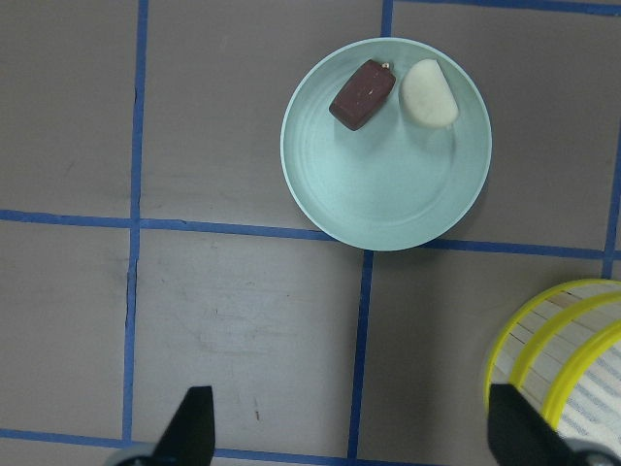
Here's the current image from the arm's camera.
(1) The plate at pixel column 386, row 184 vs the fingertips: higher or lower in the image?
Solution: Higher
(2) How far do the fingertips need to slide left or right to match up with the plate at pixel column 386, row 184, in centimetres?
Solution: 6.1 cm to the right
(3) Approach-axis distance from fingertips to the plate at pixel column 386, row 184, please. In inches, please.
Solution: Approx. 11.8 in
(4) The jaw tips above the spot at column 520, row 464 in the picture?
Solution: Yes
